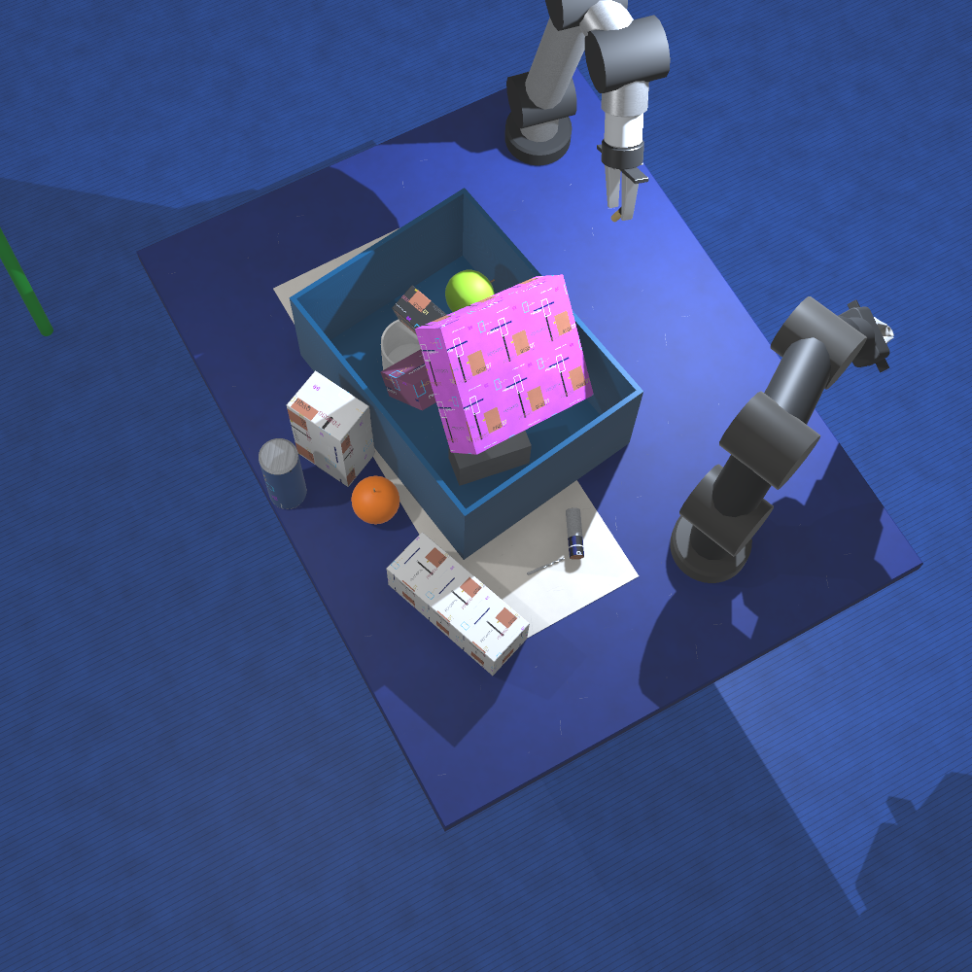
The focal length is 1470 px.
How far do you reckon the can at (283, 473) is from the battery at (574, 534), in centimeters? roughly 41 cm
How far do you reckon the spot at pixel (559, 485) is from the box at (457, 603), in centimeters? roughly 24 cm
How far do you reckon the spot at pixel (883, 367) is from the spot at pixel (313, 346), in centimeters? roughly 80 cm
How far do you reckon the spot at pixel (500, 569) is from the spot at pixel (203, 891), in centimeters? roughly 111 cm
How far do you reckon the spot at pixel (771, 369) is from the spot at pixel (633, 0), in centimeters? roughly 174 cm
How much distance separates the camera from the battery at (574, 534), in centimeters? roughly 205 cm
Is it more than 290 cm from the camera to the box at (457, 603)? no
